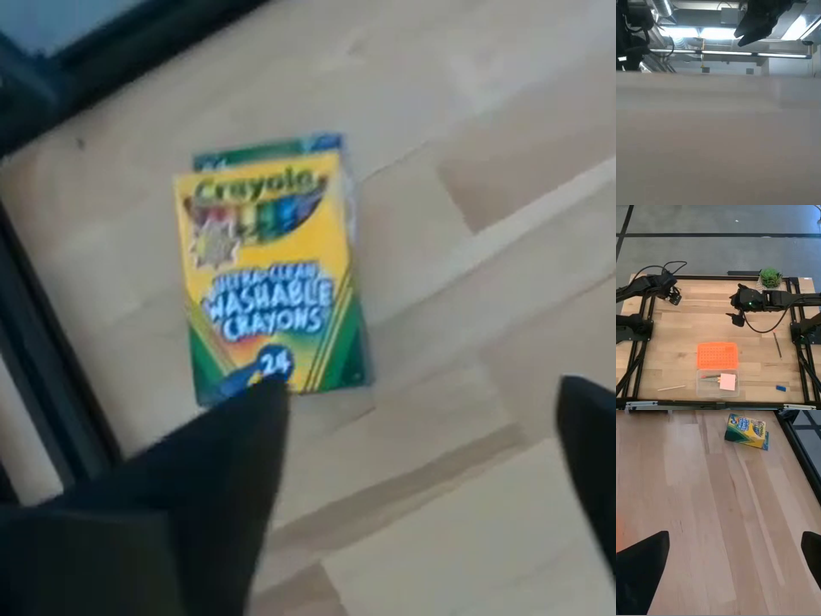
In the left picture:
Given the gripper's current pointing direction, how far ahead of the fingertips is the crayon box at column 267, row 267 (meters)? -> about 0.121 meters
In the left-right direction, how far is the crayon box at column 267, row 267 from the fingers (meters)? -> left: 0.052 meters
